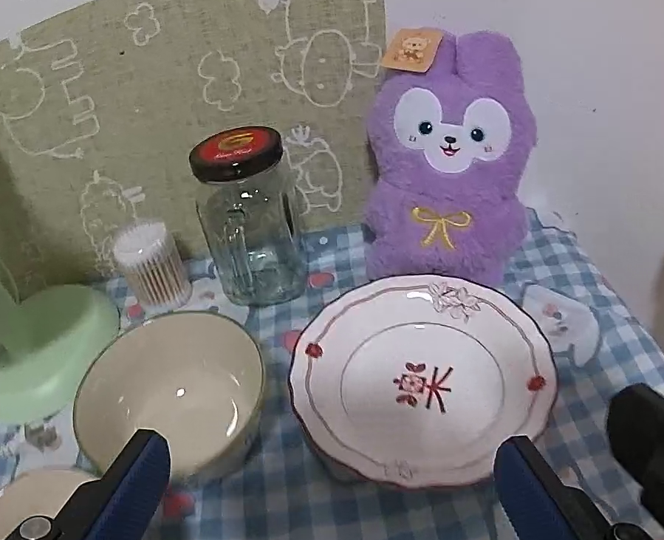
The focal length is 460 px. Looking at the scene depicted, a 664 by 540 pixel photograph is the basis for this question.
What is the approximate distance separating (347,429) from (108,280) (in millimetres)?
322

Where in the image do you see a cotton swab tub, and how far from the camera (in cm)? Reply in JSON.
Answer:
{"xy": [151, 265], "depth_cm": 36.9}

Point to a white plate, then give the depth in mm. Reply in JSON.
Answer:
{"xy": [421, 383], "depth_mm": 306}

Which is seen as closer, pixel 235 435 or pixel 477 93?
pixel 235 435

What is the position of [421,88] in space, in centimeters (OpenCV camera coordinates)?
(6.8, -14.1, 32.7)

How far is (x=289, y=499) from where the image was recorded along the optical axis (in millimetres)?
252

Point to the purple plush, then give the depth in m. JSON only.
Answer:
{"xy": [447, 173], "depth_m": 0.325}

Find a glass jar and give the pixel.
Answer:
(251, 232)

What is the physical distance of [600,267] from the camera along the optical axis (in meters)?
0.553

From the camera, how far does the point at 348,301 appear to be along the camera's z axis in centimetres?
34.1

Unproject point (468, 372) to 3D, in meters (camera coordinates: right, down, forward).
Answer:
(0.097, 0.072, 0.306)

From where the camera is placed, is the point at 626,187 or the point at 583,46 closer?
the point at 583,46

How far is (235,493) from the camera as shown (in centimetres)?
25.9

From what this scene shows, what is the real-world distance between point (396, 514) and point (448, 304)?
0.162 meters

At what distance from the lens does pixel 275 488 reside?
10.21 inches

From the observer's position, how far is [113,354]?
0.276m

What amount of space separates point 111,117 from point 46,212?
0.127m

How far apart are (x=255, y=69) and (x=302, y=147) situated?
0.086 meters

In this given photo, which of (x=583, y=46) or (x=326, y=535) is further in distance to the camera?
(x=583, y=46)

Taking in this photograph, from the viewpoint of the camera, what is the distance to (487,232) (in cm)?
33.6

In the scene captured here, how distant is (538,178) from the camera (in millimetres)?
457

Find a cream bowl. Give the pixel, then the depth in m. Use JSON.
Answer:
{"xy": [170, 394], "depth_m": 0.287}
